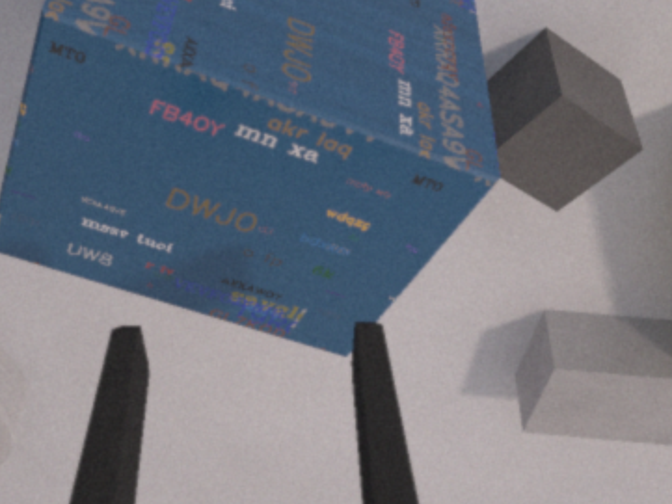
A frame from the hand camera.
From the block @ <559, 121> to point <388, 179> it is 0.072m.
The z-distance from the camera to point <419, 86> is 0.160m.
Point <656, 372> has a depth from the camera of 0.294m.
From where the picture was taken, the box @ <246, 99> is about 0.140m away.
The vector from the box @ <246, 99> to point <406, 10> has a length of 0.053m.
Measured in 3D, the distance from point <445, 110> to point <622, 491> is 0.309m.
